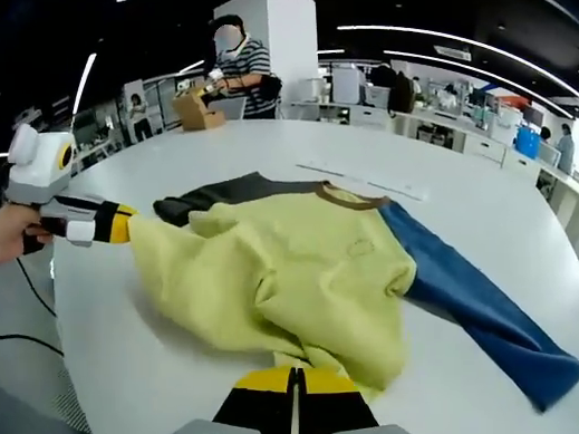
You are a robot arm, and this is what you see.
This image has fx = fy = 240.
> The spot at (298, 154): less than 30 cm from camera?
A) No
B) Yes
A
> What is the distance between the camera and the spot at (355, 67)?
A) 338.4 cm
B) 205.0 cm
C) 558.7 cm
B
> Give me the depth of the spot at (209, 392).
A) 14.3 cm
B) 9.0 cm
A
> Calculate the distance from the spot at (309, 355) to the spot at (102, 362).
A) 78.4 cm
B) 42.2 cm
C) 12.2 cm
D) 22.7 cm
D
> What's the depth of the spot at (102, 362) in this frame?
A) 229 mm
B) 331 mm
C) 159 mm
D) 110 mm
C
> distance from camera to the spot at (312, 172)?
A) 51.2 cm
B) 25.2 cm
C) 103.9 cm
A
